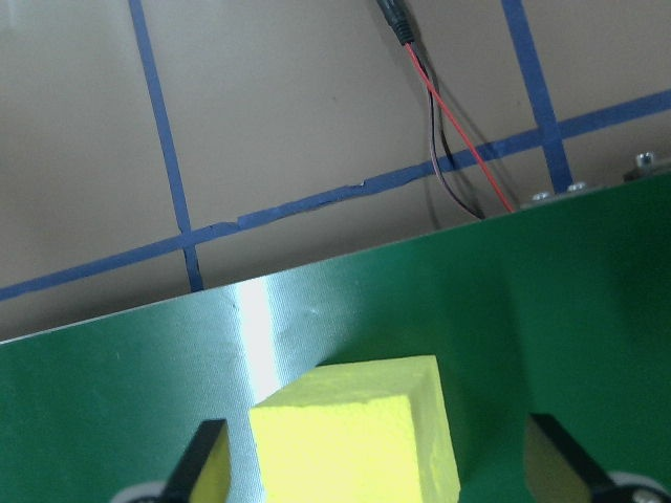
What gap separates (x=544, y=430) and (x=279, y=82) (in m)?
0.255

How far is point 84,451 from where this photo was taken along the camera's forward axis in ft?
0.875

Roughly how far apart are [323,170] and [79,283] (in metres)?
0.209

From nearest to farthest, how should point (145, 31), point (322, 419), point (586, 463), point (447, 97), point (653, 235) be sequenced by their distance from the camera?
point (586, 463) → point (322, 419) → point (653, 235) → point (447, 97) → point (145, 31)

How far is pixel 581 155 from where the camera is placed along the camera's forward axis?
10.05 inches

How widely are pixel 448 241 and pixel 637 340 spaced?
8.3 cm

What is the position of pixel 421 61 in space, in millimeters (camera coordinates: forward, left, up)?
(280, -47, 110)

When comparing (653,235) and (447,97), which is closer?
(653,235)

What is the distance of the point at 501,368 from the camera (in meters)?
0.205

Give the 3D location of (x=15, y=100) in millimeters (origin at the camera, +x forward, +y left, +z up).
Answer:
(382, 257, 119)

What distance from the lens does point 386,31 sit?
28.7 centimetres

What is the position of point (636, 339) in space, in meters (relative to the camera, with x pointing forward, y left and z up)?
(0.190, -0.117, -0.035)

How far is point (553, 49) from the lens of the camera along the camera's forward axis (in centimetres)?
25.9

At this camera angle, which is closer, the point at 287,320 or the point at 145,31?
the point at 287,320

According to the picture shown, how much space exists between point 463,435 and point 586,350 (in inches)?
2.45

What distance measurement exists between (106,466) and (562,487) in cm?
23.8

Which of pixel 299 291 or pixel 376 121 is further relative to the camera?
pixel 376 121

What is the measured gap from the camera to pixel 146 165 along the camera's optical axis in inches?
13.49

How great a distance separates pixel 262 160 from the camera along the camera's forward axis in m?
0.314

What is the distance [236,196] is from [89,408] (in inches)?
5.94

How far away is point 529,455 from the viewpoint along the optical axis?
142 millimetres

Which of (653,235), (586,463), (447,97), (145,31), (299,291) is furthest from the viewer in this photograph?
(145,31)

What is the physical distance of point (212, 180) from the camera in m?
0.326
